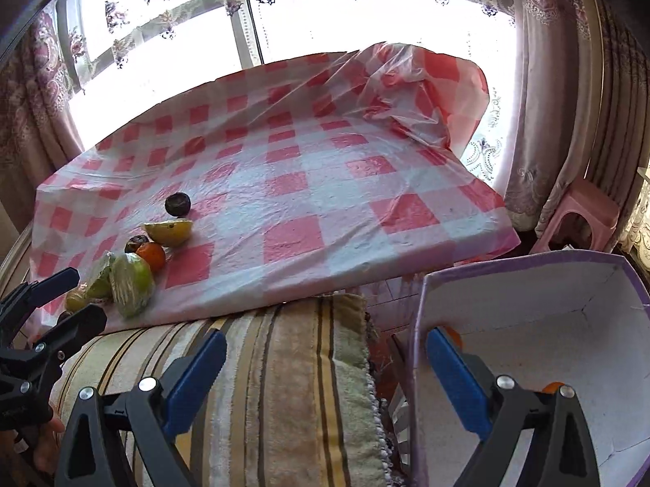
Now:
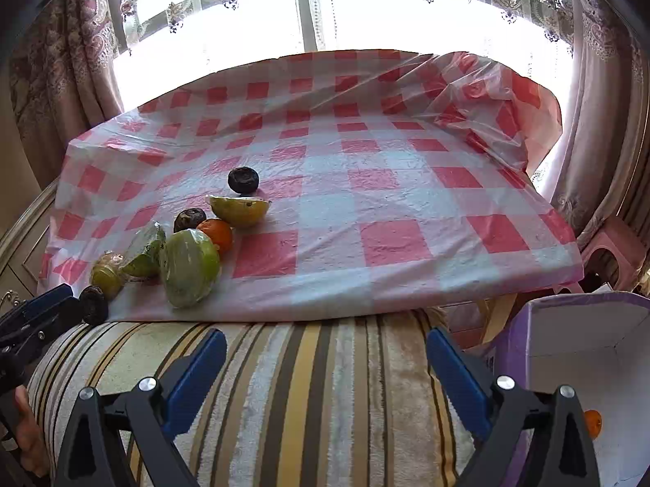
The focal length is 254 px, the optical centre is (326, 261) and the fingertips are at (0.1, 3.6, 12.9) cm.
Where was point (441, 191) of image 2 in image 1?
[348, 183]
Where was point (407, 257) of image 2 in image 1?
[301, 250]
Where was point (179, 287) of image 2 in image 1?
[124, 302]
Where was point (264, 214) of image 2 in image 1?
[190, 232]
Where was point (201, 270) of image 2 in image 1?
[135, 285]
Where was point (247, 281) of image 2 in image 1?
[174, 289]
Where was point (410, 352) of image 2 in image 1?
[296, 334]
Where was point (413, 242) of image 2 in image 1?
[309, 236]
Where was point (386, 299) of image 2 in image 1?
[275, 290]
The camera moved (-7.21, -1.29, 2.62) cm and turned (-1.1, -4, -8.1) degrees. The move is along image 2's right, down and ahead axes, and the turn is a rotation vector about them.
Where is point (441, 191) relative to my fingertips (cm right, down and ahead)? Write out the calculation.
Same point in image 1: (348, 183)
Lens distortion: too large to triangulate
Depth by eye ≈ 26.5 cm
Right of the camera ≈ 13.2 cm
Down from the camera ≈ -8.0 cm
Offset = (right, down, depth) - fingertips = (13.2, -8.0, 26.5) - (0.1, 3.6, 12.9) = (13.1, -11.6, 13.6) cm
Between the fingers? no
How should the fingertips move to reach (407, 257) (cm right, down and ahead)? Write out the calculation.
Same point in image 1: (301, 250)
Lens distortion: small
Corrected for the turn = (301, 250) rotated by (1.1, 4, 8.1) degrees = (321, 243)
Disparity in x = 321 - 407 = -86 px
Pixels from centre = 321 - 326 = -5 px
Depth = (focal length · move right - pixels from centre · move ahead) / disparity = (254 · (-7.21) - (-5) · 2.62) / (-86) = (-1831.34 - (-13.1)) / (-86) = -1818.24 / (-86) = 21.1 cm
Right of the camera ≈ 7.0 cm
Down from the camera ≈ -0.4 cm
Offset = (right, down, depth) - fingertips = (7.0, -0.4, 21.1) - (0.1, 3.6, 12.9) = (6.9, -4.0, 8.2) cm
Between the fingers? no
